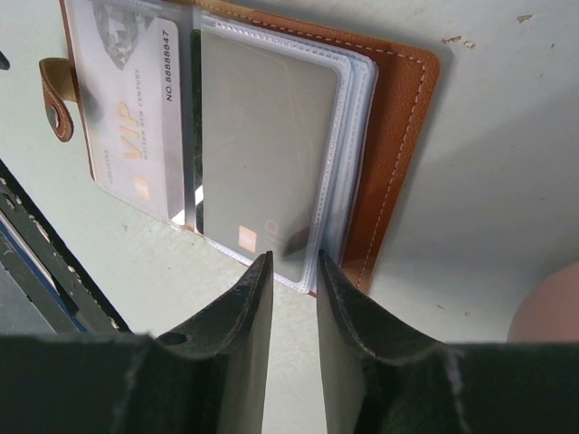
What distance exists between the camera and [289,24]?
0.12 m

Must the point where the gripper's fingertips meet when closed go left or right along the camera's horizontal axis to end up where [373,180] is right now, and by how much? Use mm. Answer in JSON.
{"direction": "right", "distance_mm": 26}

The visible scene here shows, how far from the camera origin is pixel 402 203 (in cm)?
12.8

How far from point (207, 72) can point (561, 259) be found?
0.12 m

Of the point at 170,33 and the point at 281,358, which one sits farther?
the point at 281,358

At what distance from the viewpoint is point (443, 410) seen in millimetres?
33

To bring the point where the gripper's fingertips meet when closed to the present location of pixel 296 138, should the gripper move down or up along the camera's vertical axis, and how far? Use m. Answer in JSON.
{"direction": "up", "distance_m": 0.042}

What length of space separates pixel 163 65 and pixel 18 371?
0.433 ft

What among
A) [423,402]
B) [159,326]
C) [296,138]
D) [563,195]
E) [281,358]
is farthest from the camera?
[159,326]

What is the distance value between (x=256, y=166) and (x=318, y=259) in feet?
0.13

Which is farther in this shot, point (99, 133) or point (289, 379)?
point (289, 379)

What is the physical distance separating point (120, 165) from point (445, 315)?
0.15 meters

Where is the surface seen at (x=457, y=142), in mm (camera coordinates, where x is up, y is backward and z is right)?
(21, -110, 48)

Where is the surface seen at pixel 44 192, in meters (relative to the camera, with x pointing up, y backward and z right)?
(0.017, -0.266, -0.166)

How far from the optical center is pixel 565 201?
102 mm

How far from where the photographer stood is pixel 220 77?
0.429 feet

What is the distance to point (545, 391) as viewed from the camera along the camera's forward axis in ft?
0.10

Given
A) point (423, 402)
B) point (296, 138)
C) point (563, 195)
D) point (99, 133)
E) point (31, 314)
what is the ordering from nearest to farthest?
1. point (423, 402)
2. point (563, 195)
3. point (296, 138)
4. point (99, 133)
5. point (31, 314)

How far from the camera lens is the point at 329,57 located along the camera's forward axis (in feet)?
0.36

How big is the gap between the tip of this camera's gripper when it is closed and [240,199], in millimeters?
32

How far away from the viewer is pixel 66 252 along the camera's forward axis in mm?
293

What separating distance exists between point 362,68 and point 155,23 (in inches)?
3.05

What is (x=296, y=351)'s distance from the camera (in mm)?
197

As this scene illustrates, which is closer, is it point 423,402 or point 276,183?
point 423,402

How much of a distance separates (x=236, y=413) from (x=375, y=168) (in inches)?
3.38

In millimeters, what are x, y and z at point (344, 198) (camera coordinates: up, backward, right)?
(6, -129, 18)

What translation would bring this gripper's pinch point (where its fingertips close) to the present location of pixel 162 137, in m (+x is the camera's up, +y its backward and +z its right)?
(0.049, -0.011, -0.054)
